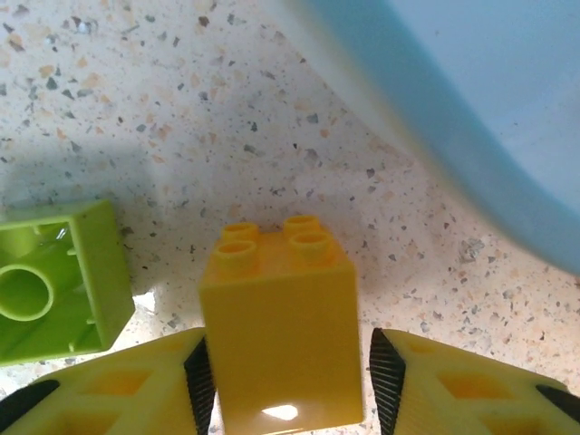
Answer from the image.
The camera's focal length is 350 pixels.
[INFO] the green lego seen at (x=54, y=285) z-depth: 7.5cm
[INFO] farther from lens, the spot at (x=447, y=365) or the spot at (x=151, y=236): the spot at (x=151, y=236)
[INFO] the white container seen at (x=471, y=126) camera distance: 9.4cm
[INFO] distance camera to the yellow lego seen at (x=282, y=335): 7.8cm
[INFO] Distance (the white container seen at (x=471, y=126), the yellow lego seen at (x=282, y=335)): 7.3cm
